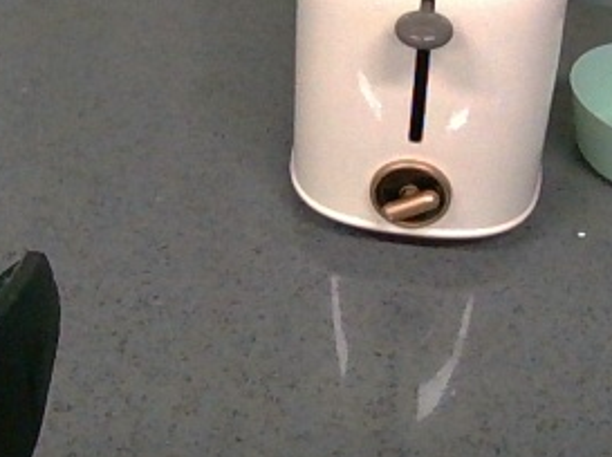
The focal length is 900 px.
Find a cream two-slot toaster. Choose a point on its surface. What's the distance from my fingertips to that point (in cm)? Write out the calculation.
Where the fingertips would meet: at (404, 291), depth ≈ 10.2 cm
Cream two-slot toaster: at (429, 16), depth ≈ 36.9 cm
Ahead = object depth - fingertip depth = 36.9 - 10.2 = 26.7 cm
Right of the fingertips ≈ 3.4 cm
Down from the fingertips ≈ -5.7 cm
Total distance = √(ahead² + right² + down²) = √(26.7² + 3.4² + (-5.7)²) = 27.5 cm
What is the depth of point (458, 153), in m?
0.416
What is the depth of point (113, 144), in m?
0.535
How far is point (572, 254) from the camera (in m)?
0.462
